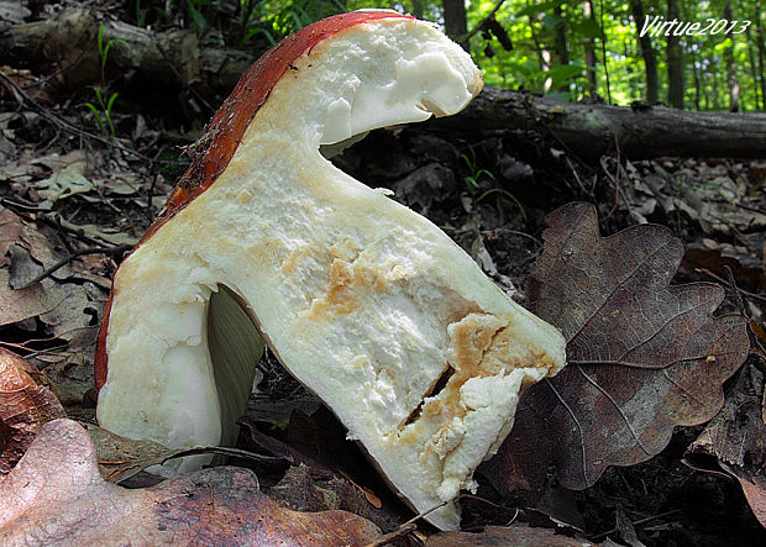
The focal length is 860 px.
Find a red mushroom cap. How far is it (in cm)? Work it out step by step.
Position in the image: (235, 129)
Edge pixels: (94, 366), (342, 14)
Apparent size = sqrt((342 - 94)**2 + (366 - 14)**2) = 431 px
Physical size ~ 11.6 cm
Distance = focal length * physical size / apparent size = 860 * 11.6 / 431 = 23.1 cm
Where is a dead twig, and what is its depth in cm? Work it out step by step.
Position in the image: (73, 257)
Edge pixels: (16, 288), (131, 245)
Apparent size = sqrt((131 - 16)**2 + (288 - 245)**2) = 123 px
Physical size ~ 4.6 cm
Distance = focal length * physical size / apparent size = 860 * 4.6 / 123 = 32.2 cm
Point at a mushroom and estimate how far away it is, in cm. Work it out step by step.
Position in the image: (323, 273)
Edge pixels: (278, 47), (437, 525)
Apparent size = sqrt((437 - 278)**2 + (525 - 47)**2) = 504 px
Physical size ~ 13.1 cm
Distance = focal length * physical size / apparent size = 860 * 13.1 / 504 = 22.4 cm
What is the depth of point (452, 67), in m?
0.23
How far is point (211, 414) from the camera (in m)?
0.23
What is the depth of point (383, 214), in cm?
22.4
